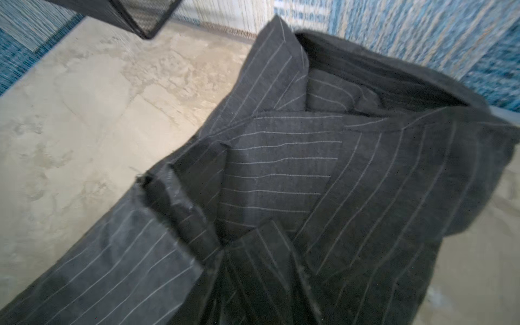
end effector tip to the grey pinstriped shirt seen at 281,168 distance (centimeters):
7.5
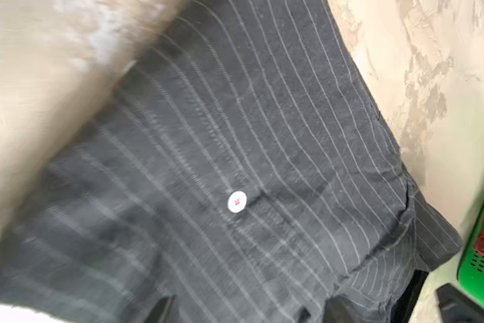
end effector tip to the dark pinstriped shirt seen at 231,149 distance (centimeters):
9.4
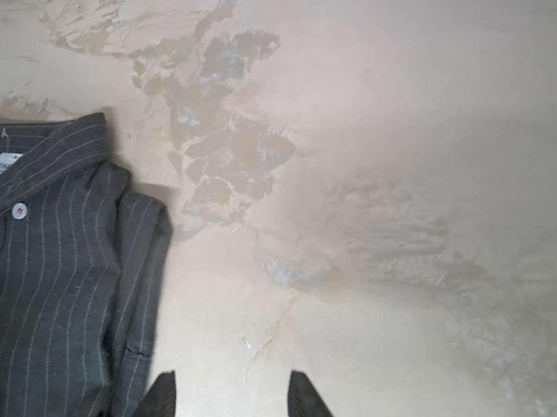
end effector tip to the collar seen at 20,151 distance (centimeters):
26.4
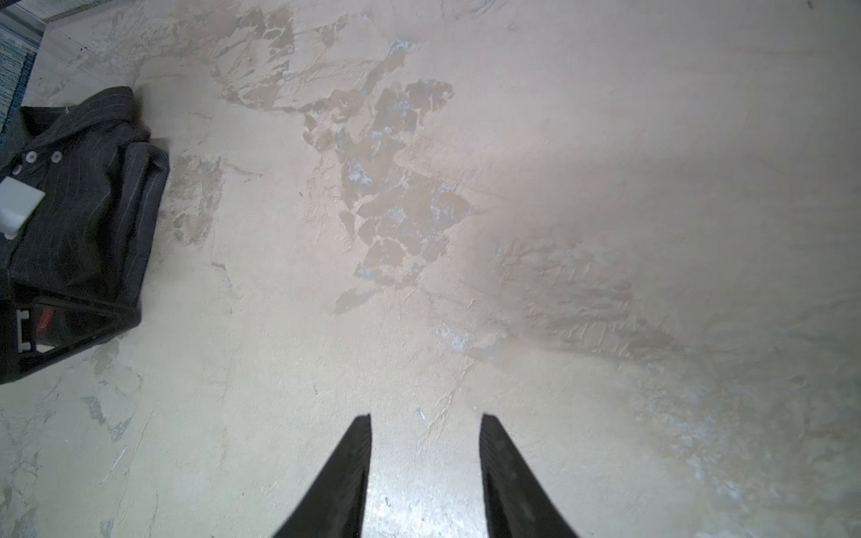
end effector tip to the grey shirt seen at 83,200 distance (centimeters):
39.2
